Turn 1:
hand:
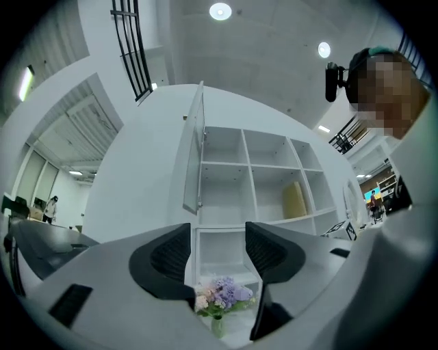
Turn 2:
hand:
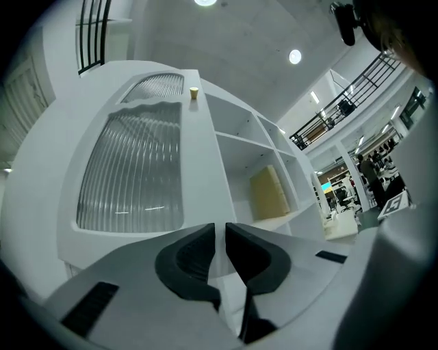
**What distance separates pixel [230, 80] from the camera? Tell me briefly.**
Roughly 271.8 centimetres.

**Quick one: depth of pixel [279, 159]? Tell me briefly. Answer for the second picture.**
Approximately 47.7 centimetres.

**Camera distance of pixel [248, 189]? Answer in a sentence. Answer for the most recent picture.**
It's about 61.1 centimetres away.

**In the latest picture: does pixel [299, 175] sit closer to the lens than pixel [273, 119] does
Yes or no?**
Yes

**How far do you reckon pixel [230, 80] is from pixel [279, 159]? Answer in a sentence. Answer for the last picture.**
I'd say 377.2 centimetres.

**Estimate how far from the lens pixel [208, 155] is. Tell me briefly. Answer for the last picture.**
Roughly 14.3 centimetres.

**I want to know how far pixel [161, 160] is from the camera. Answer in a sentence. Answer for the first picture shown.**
That's 83.7 centimetres.

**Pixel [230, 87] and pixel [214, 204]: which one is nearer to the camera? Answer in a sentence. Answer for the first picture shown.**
Pixel [214, 204] is closest.

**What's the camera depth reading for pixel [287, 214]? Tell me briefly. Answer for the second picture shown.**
Somewhere near 34.8 centimetres.

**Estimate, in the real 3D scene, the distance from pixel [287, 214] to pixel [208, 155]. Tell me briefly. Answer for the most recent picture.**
Best guess: 39.7 centimetres.

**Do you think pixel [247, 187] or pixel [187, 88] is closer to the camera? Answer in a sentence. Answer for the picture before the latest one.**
The closer one is pixel [247, 187].

